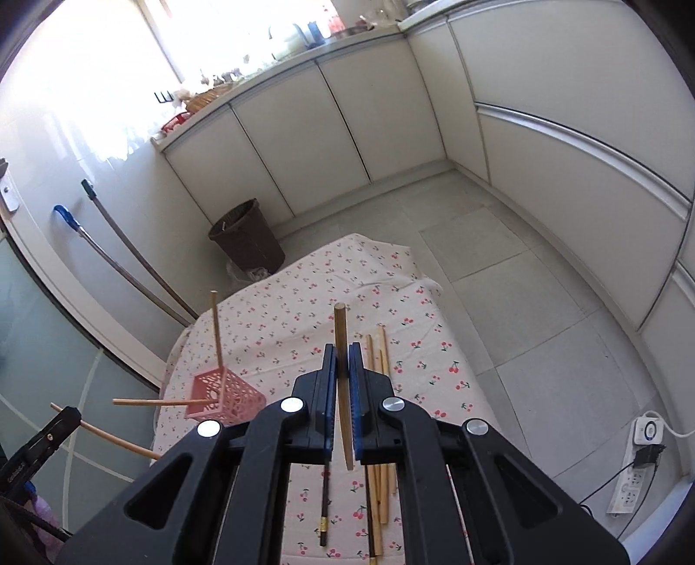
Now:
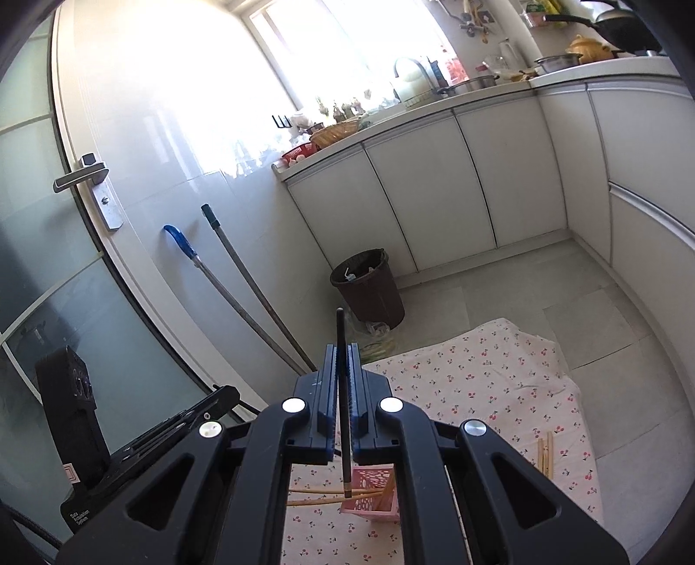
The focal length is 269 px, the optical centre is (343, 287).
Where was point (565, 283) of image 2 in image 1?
[444, 206]
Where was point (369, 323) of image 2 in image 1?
[249, 270]
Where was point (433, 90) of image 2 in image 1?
[307, 46]
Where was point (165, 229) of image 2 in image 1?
[55, 209]
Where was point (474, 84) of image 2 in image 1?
[344, 34]
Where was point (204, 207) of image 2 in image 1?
[83, 182]
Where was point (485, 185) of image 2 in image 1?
[352, 125]
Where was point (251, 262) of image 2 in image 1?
[131, 228]
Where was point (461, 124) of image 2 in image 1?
[324, 72]
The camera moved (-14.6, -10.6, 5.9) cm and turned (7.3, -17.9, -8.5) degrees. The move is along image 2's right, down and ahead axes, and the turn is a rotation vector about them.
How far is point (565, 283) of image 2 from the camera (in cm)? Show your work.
Match in image 1: (444, 206)
Lens distortion: too large to triangulate
Depth ≈ 79.6 cm
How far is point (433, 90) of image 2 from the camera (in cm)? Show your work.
Match in image 1: (307, 46)
Lens distortion: too large to triangulate
Depth ≈ 106.3 cm
